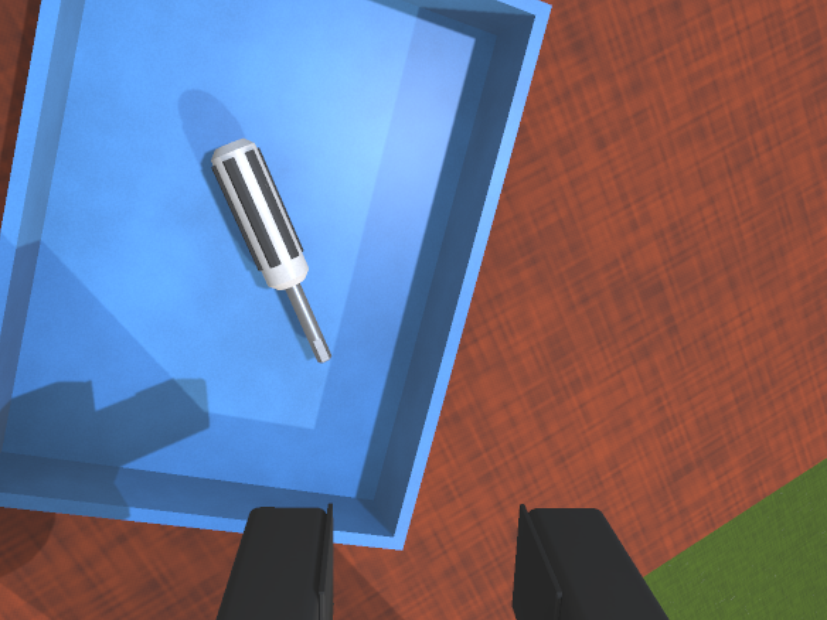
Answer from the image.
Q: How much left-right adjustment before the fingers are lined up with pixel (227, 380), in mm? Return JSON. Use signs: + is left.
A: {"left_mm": 67}
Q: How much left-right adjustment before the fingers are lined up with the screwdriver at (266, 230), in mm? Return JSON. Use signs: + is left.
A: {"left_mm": 47}
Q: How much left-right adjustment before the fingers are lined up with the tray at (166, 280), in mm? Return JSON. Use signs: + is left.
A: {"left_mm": 88}
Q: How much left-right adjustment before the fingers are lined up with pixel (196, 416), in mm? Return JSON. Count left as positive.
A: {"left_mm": 80}
